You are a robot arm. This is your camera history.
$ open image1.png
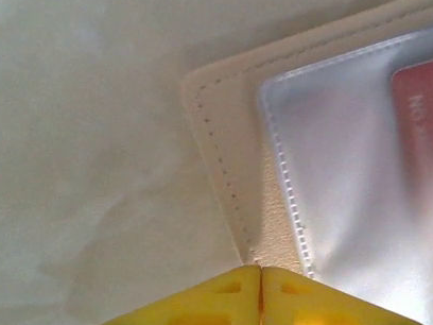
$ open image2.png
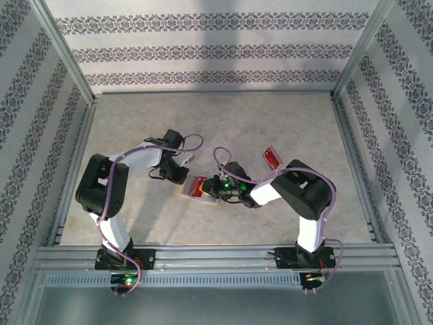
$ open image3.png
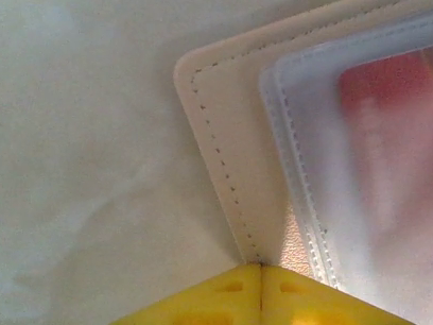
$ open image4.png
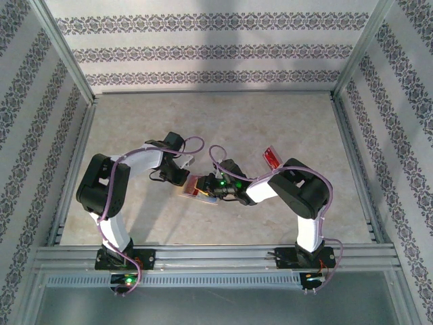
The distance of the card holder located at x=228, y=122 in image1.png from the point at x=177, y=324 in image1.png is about 4.2 centimetres.
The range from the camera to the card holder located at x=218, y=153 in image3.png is 8.5 centimetres.
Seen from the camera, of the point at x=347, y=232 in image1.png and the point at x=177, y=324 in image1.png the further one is the point at x=347, y=232 in image1.png.
